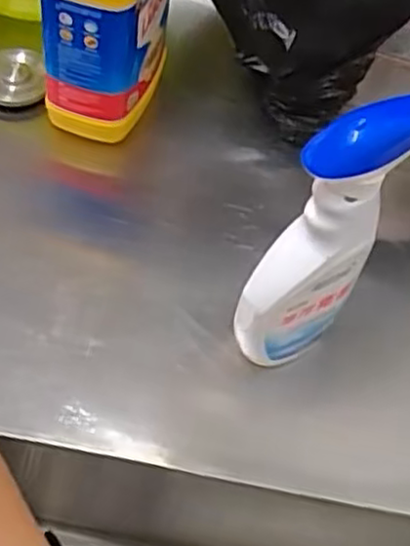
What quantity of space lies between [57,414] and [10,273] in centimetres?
14.4

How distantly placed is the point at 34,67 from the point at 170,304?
325mm

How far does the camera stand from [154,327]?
0.59 m

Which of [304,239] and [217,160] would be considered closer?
[304,239]

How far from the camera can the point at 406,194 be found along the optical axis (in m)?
0.78

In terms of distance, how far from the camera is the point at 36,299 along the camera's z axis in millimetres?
605

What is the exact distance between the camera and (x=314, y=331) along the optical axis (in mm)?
574

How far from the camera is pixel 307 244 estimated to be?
0.48 metres

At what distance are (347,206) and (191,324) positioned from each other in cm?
20.9

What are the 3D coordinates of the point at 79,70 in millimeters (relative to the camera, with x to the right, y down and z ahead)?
(-116, -187, 620)

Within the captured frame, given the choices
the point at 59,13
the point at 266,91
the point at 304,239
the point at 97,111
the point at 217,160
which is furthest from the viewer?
the point at 217,160

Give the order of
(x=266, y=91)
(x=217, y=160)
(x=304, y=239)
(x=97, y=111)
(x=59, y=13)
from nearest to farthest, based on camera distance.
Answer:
(x=304, y=239) < (x=59, y=13) < (x=97, y=111) < (x=266, y=91) < (x=217, y=160)

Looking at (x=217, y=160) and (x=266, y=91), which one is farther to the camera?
(x=217, y=160)

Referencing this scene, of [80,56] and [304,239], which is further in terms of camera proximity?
[80,56]

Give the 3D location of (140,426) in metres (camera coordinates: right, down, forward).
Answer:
(-0.051, 0.115, 0.547)

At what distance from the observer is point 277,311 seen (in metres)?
0.51

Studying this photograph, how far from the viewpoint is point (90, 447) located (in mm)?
541

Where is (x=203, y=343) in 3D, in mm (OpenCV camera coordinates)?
(-3, 57, 596)

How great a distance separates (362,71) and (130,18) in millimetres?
230

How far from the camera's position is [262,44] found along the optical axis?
701 millimetres

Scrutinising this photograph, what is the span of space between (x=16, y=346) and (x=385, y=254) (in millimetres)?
452

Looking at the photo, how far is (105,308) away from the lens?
0.61m

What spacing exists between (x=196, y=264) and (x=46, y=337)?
0.495 feet
